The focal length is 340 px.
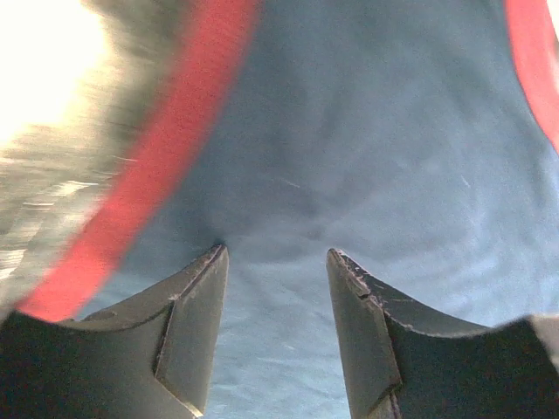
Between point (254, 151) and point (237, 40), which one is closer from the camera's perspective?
point (237, 40)

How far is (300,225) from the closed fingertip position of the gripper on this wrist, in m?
0.02

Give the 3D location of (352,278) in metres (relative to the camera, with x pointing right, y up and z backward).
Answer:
(0.022, -0.020, -0.106)

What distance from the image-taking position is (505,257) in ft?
0.77

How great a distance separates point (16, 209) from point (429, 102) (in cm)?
17.1

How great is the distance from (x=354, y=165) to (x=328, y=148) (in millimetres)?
16

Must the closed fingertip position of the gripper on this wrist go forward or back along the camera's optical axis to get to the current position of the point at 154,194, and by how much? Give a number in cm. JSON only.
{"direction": "back", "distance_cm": 1.8}

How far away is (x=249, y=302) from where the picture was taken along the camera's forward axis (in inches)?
6.80

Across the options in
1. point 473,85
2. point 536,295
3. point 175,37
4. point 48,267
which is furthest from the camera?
point 536,295

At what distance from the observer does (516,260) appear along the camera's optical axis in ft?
0.79

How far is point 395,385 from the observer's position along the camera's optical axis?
6.5 cm

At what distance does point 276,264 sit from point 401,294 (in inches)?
3.24

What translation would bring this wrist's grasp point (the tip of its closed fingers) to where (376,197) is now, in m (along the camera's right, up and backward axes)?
(0.049, 0.027, -0.020)

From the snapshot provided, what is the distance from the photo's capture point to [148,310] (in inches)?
3.05

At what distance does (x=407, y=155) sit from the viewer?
163 mm

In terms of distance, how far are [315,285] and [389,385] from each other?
0.12 metres

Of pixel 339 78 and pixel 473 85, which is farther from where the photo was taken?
pixel 473 85

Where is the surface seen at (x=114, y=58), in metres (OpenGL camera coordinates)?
(-0.052, 0.049, -0.106)

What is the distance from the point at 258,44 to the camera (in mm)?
119

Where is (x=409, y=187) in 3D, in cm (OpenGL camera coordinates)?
(6.5, 1.3, -17.3)

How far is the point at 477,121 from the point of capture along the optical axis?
0.17m

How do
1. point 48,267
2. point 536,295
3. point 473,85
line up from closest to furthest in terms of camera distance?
point 48,267, point 473,85, point 536,295

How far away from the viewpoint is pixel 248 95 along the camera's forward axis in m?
0.13

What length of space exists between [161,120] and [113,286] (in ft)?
0.24

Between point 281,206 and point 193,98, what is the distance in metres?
0.06

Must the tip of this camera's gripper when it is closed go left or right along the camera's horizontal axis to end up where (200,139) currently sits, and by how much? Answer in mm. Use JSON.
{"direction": "left", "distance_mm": 28}
